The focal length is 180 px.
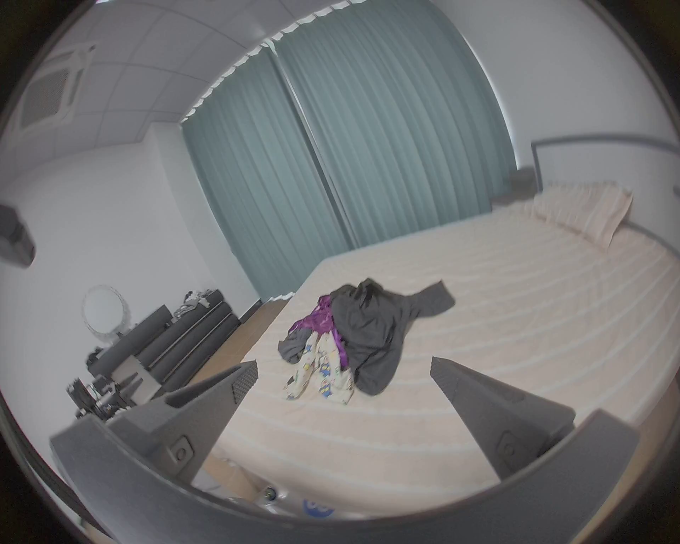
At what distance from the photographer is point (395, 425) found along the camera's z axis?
0.288m

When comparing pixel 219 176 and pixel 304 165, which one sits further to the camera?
pixel 219 176

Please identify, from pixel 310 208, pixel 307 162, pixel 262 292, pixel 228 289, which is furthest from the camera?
pixel 262 292

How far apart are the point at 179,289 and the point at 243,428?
2180 mm

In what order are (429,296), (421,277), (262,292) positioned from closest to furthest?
(429,296)
(421,277)
(262,292)

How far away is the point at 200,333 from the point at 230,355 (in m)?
0.420

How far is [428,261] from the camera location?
33.50 inches

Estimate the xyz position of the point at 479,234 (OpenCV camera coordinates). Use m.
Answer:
(0.809, -0.214, 0.881)

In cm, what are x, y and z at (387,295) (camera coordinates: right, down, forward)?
(14.6, 7.2, 53.8)

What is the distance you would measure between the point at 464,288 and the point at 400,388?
42.0 centimetres

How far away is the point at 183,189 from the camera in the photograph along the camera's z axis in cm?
170.2

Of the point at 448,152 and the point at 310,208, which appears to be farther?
the point at 310,208

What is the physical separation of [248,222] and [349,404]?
2212 millimetres

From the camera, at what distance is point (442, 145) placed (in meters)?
1.234

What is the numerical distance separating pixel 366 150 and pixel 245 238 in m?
1.737

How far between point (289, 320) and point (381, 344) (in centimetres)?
56.8

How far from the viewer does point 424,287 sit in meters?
0.677

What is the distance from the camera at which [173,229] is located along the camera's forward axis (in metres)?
1.755

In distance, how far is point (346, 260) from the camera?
1.395 meters

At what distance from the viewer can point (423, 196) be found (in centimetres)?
146.5

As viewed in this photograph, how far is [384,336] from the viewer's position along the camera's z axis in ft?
1.517

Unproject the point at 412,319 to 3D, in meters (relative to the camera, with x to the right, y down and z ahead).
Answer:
(0.232, 0.151, 0.545)

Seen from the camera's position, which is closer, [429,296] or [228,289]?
[429,296]
